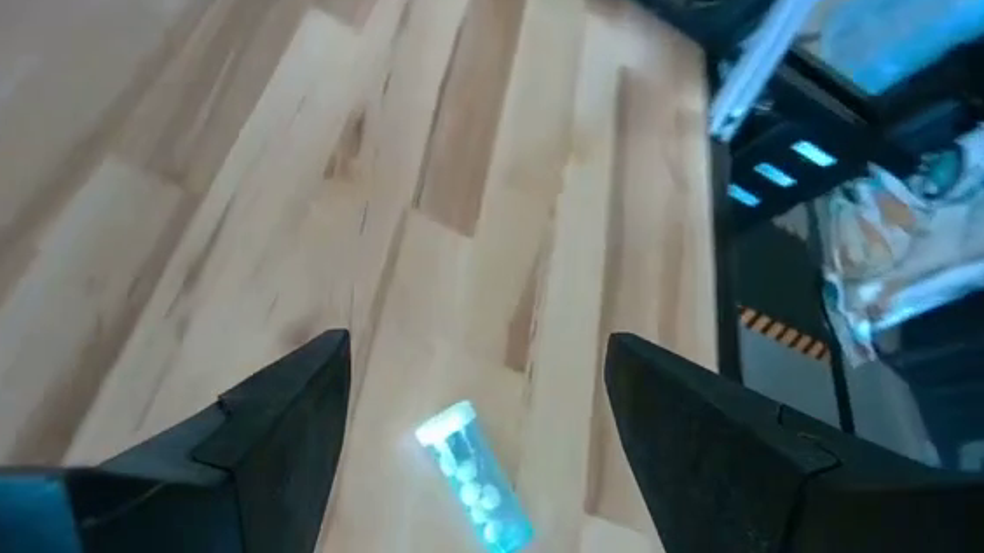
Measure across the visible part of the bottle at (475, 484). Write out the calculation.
True span ≈ 2.4 cm
Opposite edges: (456, 494), (504, 470)
Apparent span = √((504 − 456)² + (494 − 470)²) = 54 px
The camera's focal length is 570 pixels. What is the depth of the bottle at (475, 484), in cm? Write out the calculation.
Depth = focal length × true span / apparent span = 570 × 2.4 / 54 = 25.3 cm
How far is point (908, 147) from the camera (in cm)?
56.3
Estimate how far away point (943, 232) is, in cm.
214.4
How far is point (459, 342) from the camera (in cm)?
28.3
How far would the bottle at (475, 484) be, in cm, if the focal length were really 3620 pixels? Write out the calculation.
Depth = focal length × true span / apparent span = 3620 × 2.4 / 54 = 160.9 cm
